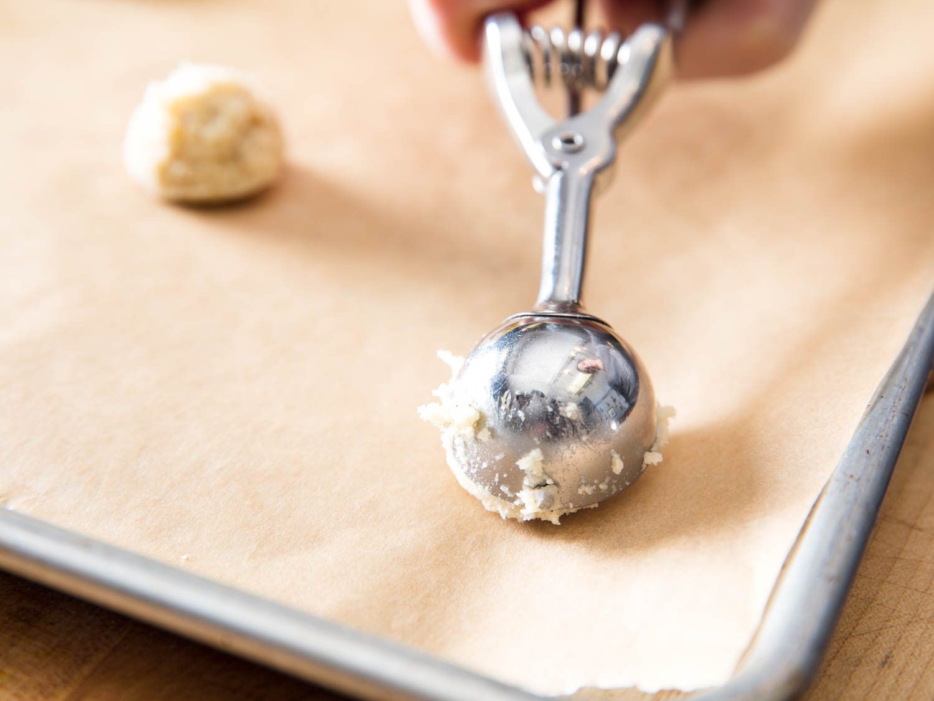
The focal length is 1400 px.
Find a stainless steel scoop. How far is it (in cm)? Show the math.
Pixel: (558, 339)
Edges: (551, 508), (577, 29)
Apparent size = √((577 - 551)² + (508 - 29)²) = 480 px
True size ≈ 9.2 cm
Depth = focal length × true size / apparent size = 1400 × 9.2 / 480 = 26.8 cm
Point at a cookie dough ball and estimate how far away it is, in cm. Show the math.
Pixel: (203, 136)
Edges: (127, 131), (280, 142)
Apparent size = √((280 - 127)² + (142 - 131)²) = 153 px
True size ≈ 4.0 cm
Depth = focal length × true size / apparent size = 1400 × 4.0 / 153 = 36.6 cm
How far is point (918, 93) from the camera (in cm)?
42.0
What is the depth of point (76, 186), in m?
0.37
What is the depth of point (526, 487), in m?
0.26
